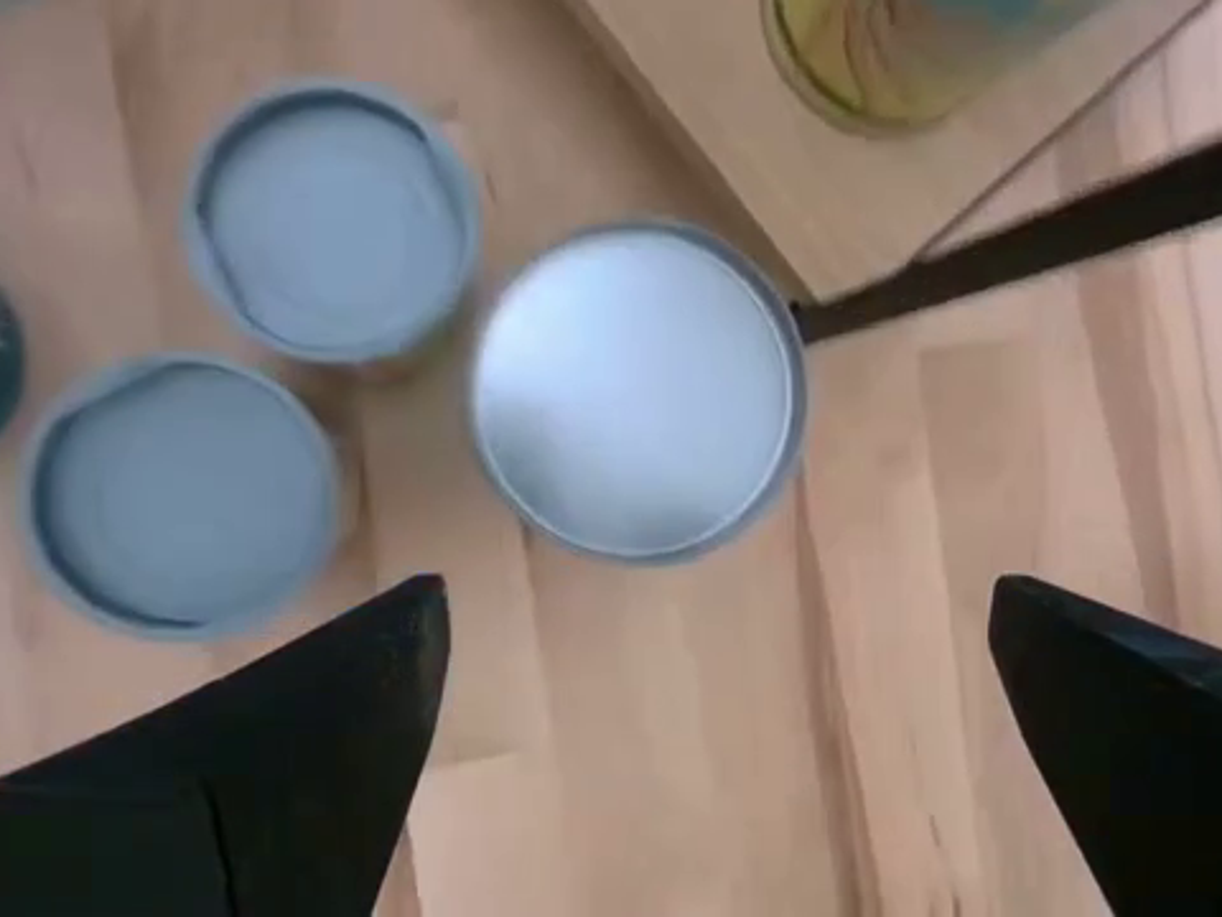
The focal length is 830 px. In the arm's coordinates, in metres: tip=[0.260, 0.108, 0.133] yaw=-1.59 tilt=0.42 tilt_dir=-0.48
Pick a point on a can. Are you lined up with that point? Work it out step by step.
Can: pixel (637, 380)
Going straight down, the gripper lands at: (668, 568)
Error right in the picture ≈ -0.006 m
Error up in the picture ≈ 0.034 m
Picture right, in the arm's axes = (cos(yaw), sin(yaw)) = (cos(-1.59), sin(-1.59)) = (-0.019, -1.000)
Picture up, in the arm's axes = (-sin(yaw), cos(yaw)) = (1.000, -0.019)
Move = error right · picture right + error up · picture up = -0.006 · (-0.019, -1.000) + 0.034 · (1.000, -0.019) = (0.034, 0.005) m
Goal = tip + move = (0.260, 0.108) + (0.034, 0.005) = (0.294, 0.113) m
Distance to move = √(0.034² + 0.005²) = 0.034 m
Lined up (within 0.02 m)? 0.034 ≥ 0.02, so no
